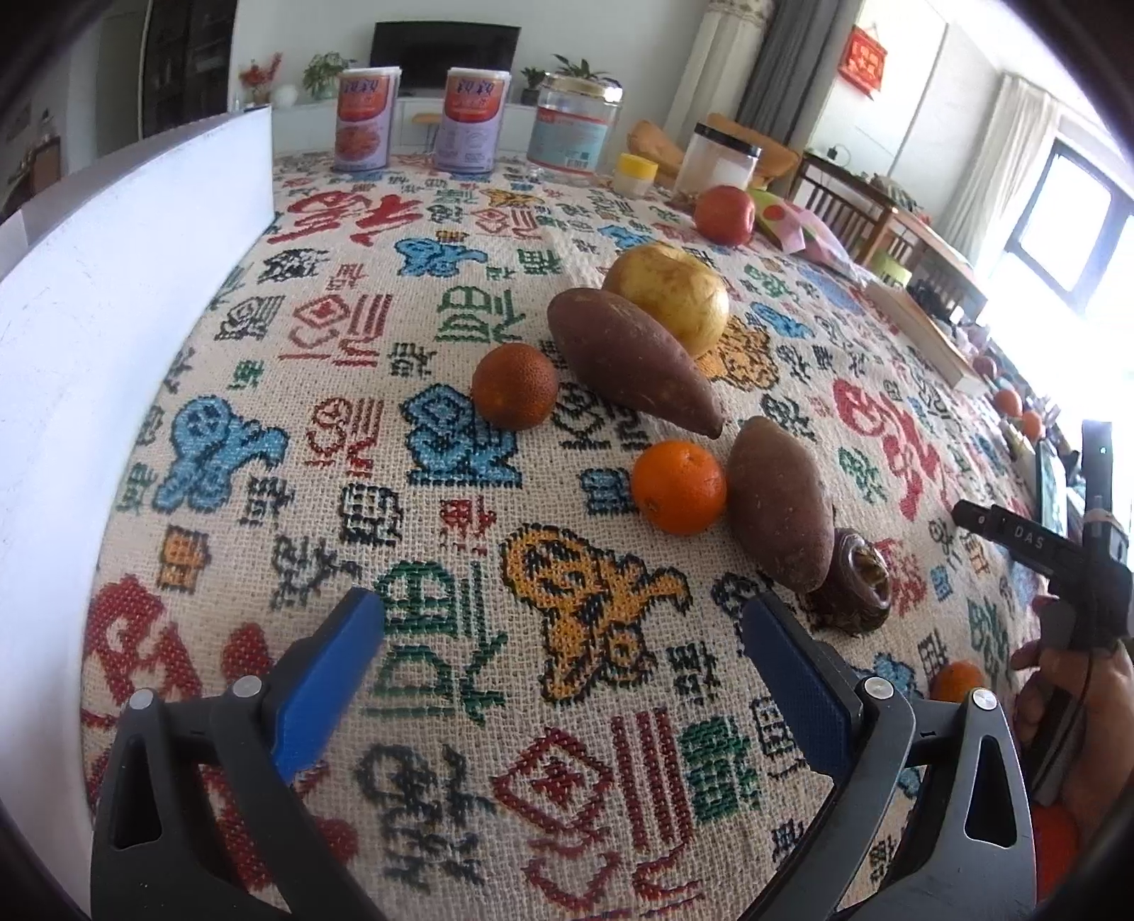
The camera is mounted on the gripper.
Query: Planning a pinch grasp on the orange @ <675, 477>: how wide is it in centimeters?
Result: Roughly 3.3 cm
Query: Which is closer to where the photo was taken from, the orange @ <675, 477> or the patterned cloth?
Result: The patterned cloth
